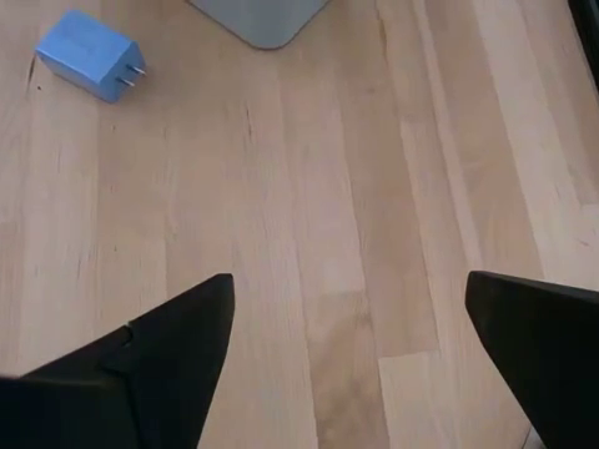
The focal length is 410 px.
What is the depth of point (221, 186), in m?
0.305
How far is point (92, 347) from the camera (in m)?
0.067
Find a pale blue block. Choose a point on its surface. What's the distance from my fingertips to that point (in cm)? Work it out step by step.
Where the fingertips would meet: at (357, 294), depth ≈ 10.9 cm
Pale blue block: at (90, 55), depth ≈ 29.4 cm
Forward = object depth - fingertip depth = 29.4 - 10.9 = 18.5 cm
Right of the fingertips ≈ -17.6 cm
Down from the fingertips ≈ -14.2 cm
Distance = sqrt(forward^2 + right^2 + down^2) = sqrt(18.5^2 + (-17.6)^2 + (-14.2)^2) = 29.2 cm
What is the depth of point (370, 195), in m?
0.315
